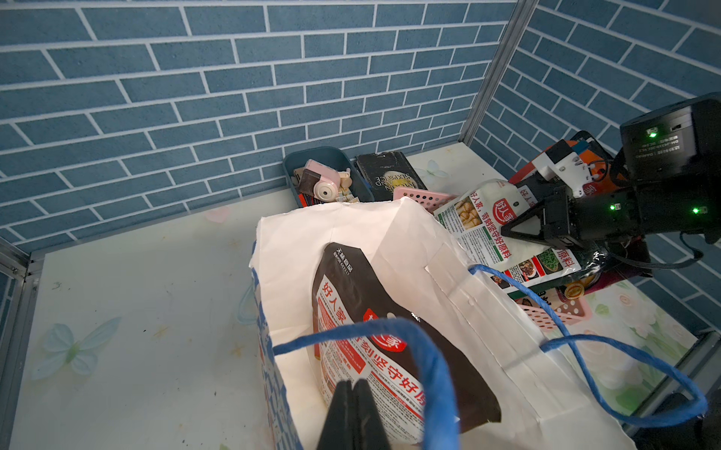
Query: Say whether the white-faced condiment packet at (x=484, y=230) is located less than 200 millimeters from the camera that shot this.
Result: Nope
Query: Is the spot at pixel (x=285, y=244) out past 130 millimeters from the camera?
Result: Yep
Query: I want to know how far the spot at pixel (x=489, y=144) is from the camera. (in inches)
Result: 32.4 inches
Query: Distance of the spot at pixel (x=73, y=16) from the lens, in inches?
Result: 12.9 inches
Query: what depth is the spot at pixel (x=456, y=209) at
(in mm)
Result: 484 millimeters
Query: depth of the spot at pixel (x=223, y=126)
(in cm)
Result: 50.2 centimeters
